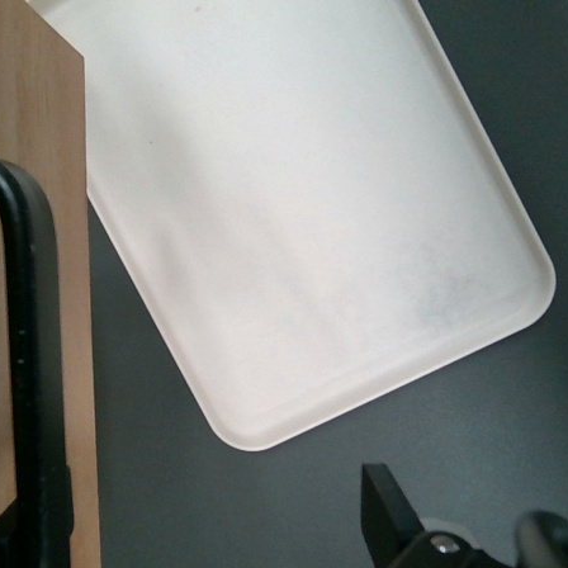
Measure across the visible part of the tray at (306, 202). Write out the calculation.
Real span ≈ 27.1 cm
Opposite edges: (115, 246), (454, 77)
Apparent span = √((454 - 115)² + (246 - 77)²) = 379 px
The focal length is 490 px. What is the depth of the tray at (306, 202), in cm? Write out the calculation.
Depth = focal length · real span / apparent span = 490 · 27.1 / 379 = 35.0 cm
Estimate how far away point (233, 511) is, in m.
0.388
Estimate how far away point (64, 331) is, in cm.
19.3
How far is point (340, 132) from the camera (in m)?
0.347
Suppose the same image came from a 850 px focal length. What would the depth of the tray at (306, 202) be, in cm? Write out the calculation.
Depth = focal length · real span / apparent span = 850 · 27.1 / 379 = 60.8 cm
